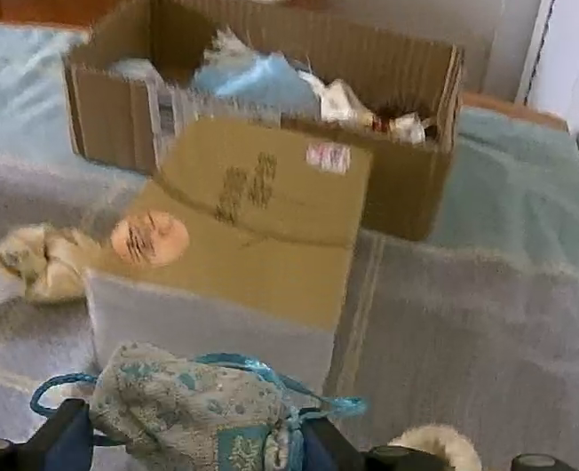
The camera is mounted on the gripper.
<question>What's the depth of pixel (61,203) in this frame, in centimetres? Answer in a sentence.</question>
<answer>The distance between the lens and pixel (61,203) is 36.5 cm.</answer>
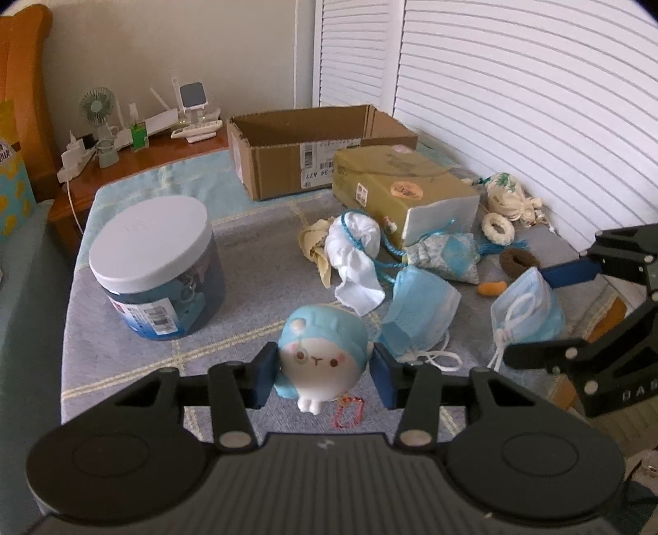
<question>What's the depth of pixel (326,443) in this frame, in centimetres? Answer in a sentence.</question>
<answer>The distance between the lens and pixel (326,443) is 5.9 cm.</answer>
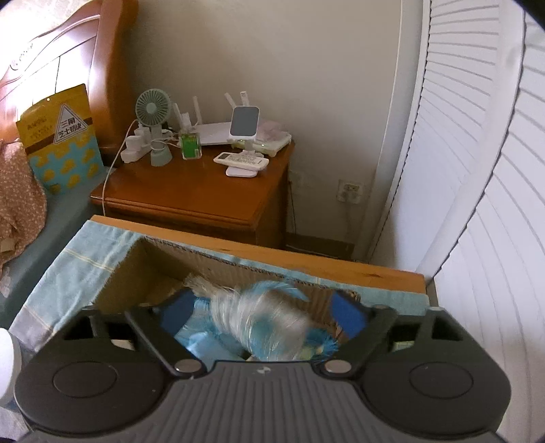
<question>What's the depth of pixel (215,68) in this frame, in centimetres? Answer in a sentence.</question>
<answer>The distance between the lens and pixel (215,68) is 65.0 cm.</answer>
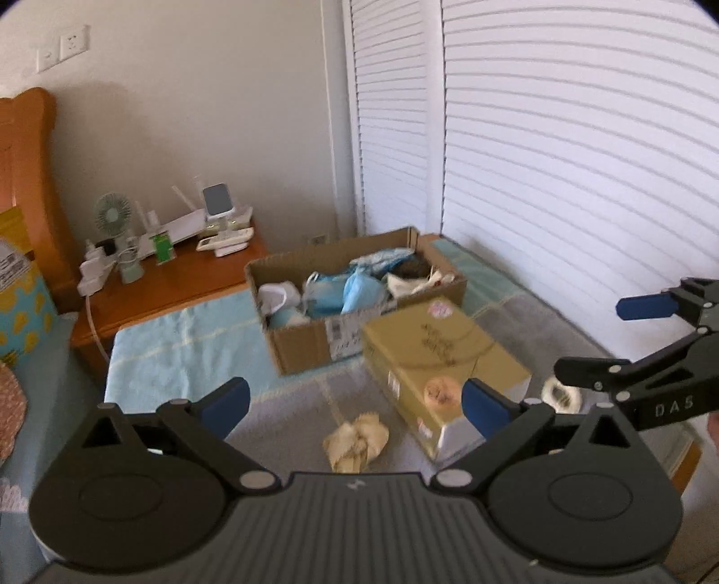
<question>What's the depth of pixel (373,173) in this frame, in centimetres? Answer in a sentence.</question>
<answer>The distance between the lens and pixel (373,173) is 88.3 cm.</answer>
